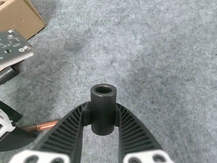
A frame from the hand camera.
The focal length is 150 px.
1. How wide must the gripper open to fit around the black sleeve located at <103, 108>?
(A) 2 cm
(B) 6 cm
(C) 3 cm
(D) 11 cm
A
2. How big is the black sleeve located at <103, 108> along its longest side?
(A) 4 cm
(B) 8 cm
A
